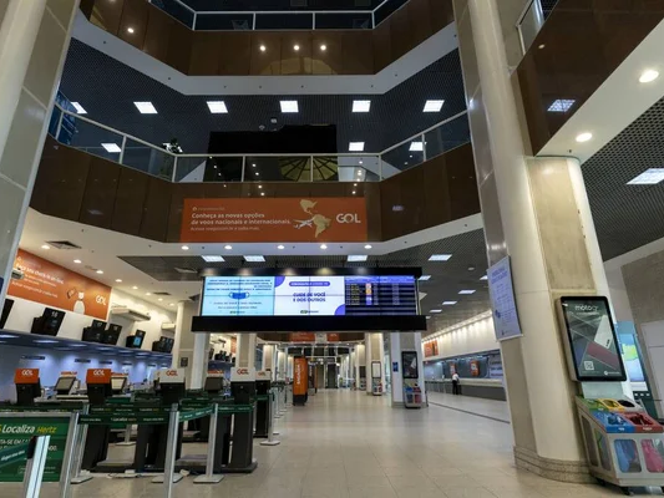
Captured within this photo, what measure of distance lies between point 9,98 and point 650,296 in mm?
13773

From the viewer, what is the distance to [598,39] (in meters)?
4.13

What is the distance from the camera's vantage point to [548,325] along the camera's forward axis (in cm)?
477

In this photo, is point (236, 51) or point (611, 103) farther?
point (236, 51)

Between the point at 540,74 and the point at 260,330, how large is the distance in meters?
6.79

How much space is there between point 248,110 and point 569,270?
9242 millimetres

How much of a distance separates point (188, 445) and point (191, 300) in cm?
941

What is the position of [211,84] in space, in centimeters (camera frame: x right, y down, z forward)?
(-311, -425, 995)

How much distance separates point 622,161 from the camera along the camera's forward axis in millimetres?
5657

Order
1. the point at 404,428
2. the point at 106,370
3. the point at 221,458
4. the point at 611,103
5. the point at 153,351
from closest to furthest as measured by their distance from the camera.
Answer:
the point at 611,103 → the point at 221,458 → the point at 106,370 → the point at 404,428 → the point at 153,351

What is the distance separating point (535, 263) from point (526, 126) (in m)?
1.98

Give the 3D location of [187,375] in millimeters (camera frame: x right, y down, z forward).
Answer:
(-5671, 4956, 15164)

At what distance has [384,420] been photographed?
35.6 feet

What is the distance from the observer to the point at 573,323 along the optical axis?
4651mm

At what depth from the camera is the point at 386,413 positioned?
1263 cm

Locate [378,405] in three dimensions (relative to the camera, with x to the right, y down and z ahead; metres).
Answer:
(1.92, 6.52, 16.23)

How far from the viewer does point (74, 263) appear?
10739 mm

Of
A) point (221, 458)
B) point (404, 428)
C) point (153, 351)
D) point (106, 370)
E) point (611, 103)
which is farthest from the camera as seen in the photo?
point (153, 351)

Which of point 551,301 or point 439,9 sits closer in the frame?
point 551,301

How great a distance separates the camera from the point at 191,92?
10.3 m

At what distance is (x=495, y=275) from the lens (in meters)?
5.63

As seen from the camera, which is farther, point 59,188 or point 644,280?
point 644,280

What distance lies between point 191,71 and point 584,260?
374 inches
